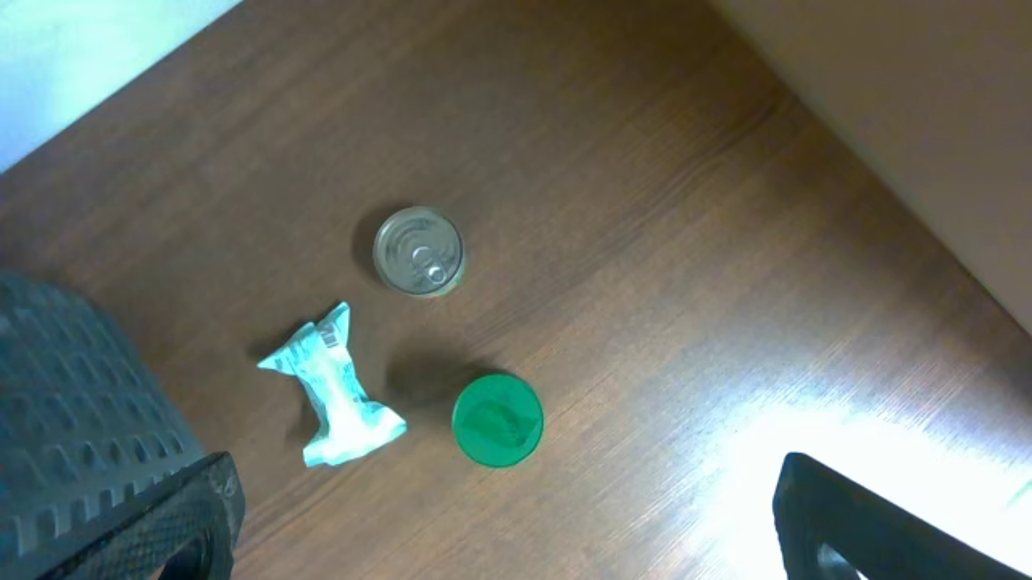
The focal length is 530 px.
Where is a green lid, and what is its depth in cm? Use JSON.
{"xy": [500, 416], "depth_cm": 37.1}
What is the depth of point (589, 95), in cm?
49.4
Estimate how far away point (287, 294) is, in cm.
46.4
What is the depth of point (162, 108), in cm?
48.7
